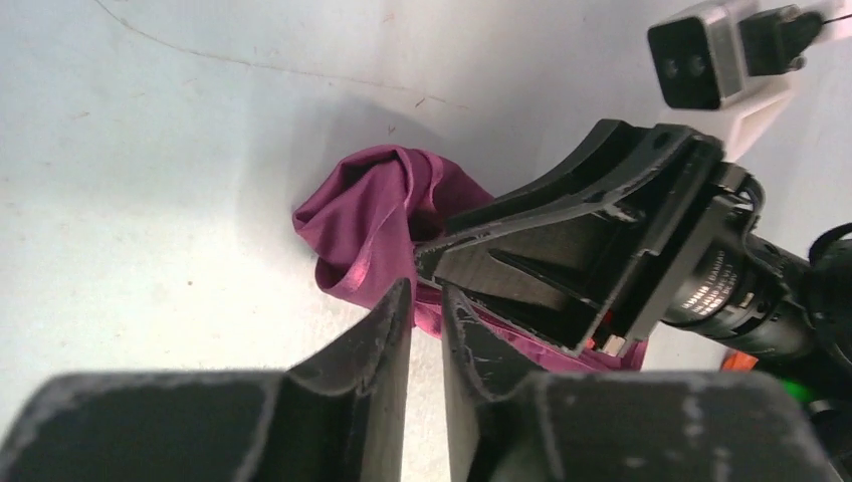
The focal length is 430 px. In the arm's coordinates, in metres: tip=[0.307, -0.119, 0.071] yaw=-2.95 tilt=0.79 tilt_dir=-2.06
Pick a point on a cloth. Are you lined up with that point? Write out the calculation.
Cloth: at (395, 188)
Spot straight below the gripper: (371, 261)
Offset right in the image ~ 0.013 m
Offset up in the image ~ 0.030 m
Image right, in the arm's axes = (cos(yaw), sin(yaw)) = (cos(-2.95), sin(-2.95)) = (-0.982, -0.190)
Image up, in the arm's axes = (-sin(yaw), cos(yaw)) = (0.190, -0.982)
Move = offset right * image right + offset up * image up = 0.013 * (-0.982, -0.190) + 0.030 * (0.190, -0.982) = (-0.007, -0.032) m
New position = tip + move = (0.307, -0.119) + (-0.007, -0.032) = (0.300, -0.151) m
Length of the move = sqrt((-0.007)**2 + (-0.032)**2) = 0.033 m
Lined up (within 0.02 m)? 0.033 >= 0.02, so no
